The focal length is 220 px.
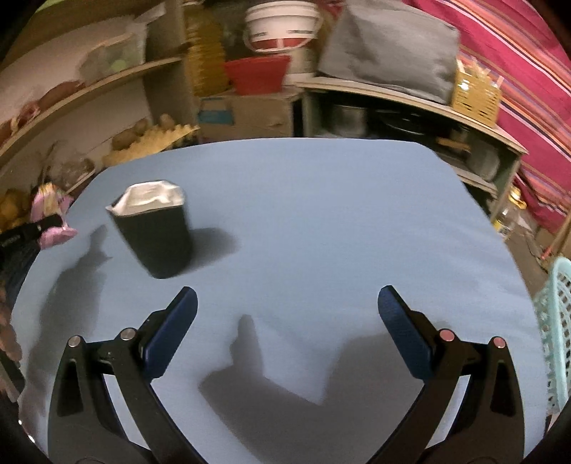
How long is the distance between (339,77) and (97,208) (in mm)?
842

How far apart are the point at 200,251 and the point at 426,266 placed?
0.694 ft

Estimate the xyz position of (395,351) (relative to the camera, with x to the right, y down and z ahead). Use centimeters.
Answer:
(7.7, 8.6, 12.1)

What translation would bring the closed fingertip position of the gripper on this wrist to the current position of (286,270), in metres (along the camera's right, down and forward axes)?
(0.000, -0.002, 0.049)

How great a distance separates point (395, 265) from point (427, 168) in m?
0.211

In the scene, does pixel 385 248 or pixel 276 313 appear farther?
pixel 385 248

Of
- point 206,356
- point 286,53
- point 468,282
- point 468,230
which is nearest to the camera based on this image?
point 206,356

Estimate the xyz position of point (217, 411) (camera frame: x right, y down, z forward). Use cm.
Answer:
(-4.3, 11.8, 9.9)

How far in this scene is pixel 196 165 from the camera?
1.033 ft

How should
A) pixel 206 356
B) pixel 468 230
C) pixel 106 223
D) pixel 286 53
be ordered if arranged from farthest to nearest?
pixel 286 53
pixel 106 223
pixel 468 230
pixel 206 356

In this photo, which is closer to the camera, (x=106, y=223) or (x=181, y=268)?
(x=181, y=268)

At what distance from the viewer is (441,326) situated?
0.126m

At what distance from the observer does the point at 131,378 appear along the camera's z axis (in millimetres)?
42

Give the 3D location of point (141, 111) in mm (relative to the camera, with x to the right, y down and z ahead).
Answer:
(-576, -466, 652)

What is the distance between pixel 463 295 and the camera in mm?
140

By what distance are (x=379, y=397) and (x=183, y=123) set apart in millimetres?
853

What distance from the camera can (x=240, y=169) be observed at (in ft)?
0.962

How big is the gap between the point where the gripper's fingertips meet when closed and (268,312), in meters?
0.037

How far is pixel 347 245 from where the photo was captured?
0.634ft

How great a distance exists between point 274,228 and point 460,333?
0.196 metres

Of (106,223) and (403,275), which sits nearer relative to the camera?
(403,275)

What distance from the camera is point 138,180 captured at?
0.308 metres

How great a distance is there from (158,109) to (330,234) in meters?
0.842

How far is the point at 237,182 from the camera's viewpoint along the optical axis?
0.273 m

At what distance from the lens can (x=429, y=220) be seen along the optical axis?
0.208 metres

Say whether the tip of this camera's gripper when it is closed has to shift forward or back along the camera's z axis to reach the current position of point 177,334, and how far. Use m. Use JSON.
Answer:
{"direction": "back", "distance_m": 0.048}

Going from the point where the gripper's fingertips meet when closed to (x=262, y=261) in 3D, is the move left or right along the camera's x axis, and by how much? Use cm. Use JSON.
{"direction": "left", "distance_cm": 2.1}
